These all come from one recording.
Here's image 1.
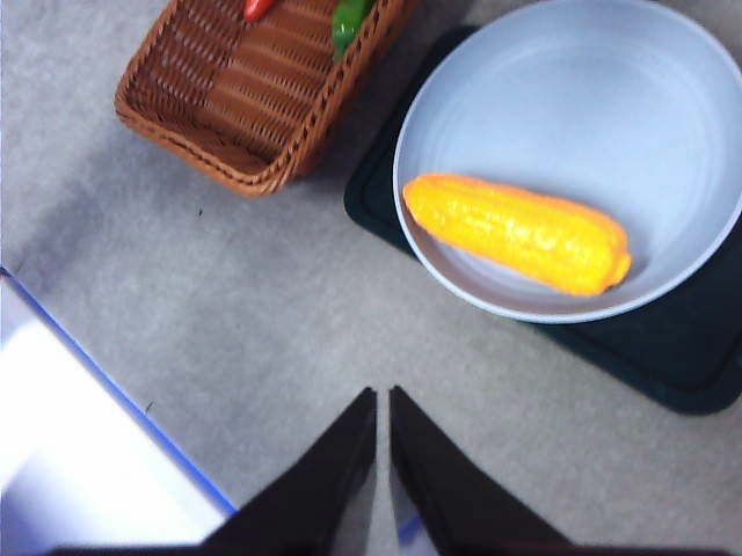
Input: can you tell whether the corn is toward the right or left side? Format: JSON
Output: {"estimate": "right"}
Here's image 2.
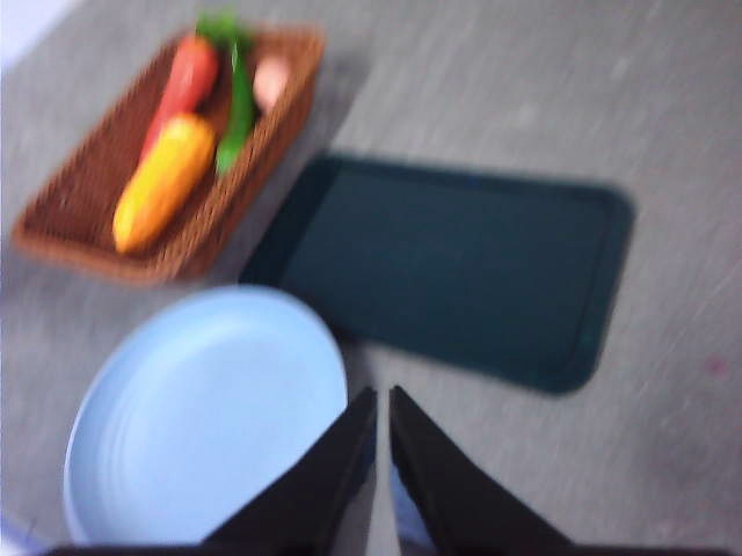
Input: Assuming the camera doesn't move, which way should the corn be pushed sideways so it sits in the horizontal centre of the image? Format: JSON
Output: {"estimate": "right"}
